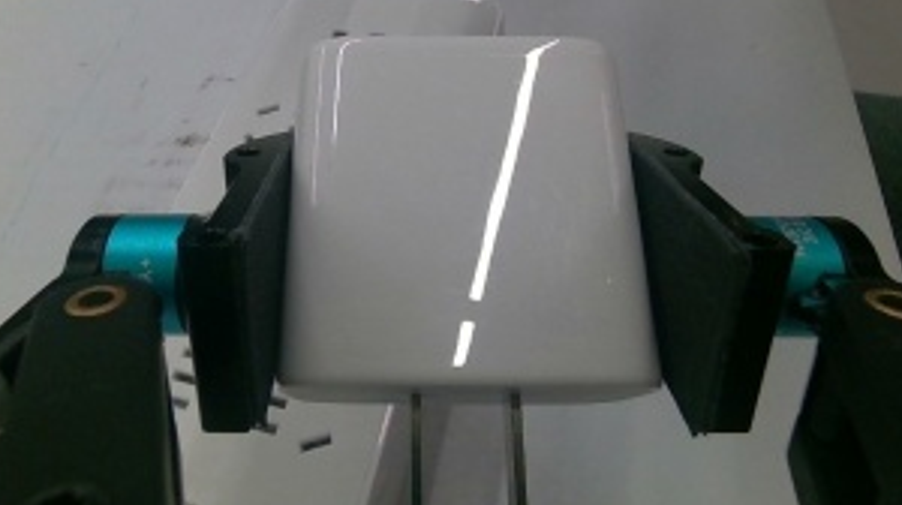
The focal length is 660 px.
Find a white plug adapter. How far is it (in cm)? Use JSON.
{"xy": [464, 266], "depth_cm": 7.7}
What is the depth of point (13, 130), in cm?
28.3
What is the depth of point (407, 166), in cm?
8.2
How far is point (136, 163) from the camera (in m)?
0.260
